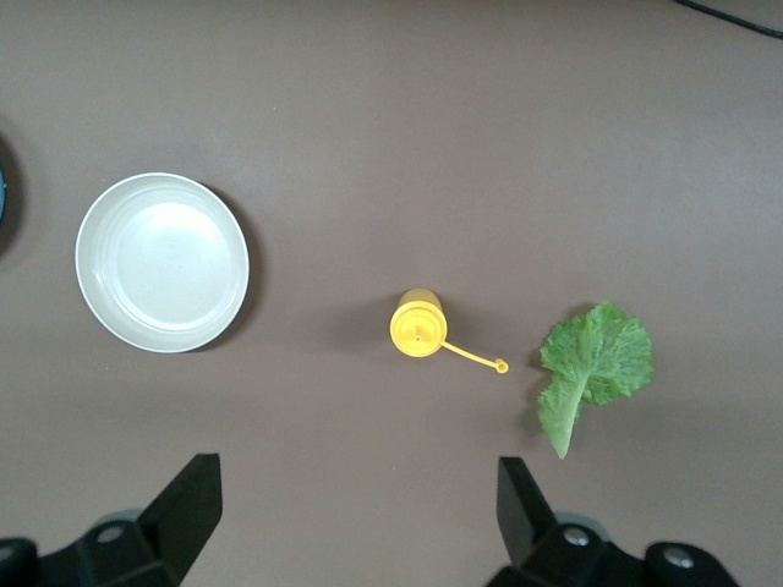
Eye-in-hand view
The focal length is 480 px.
From the cream-white plate at (162, 250) to the yellow squeeze bottle at (420, 329) it is 33 centimetres.
Measured from the camera, the farther of the yellow squeeze bottle and the green lettuce leaf is the green lettuce leaf.
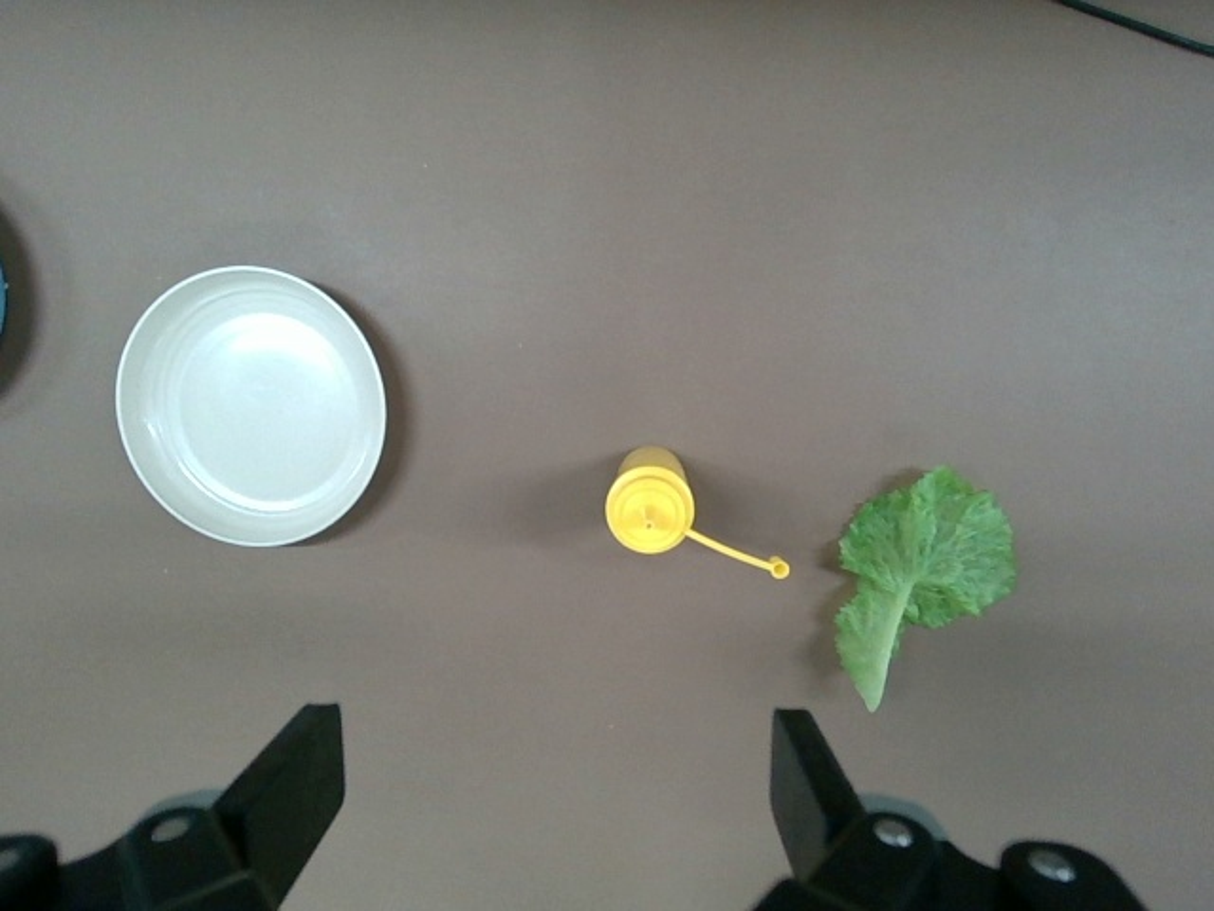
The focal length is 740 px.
From the yellow squeeze bottle at (651, 503) to the green lettuce leaf at (930, 551) it is 24 centimetres.
Measured from the camera, the farther of the cream-white plate and the yellow squeeze bottle is the cream-white plate.
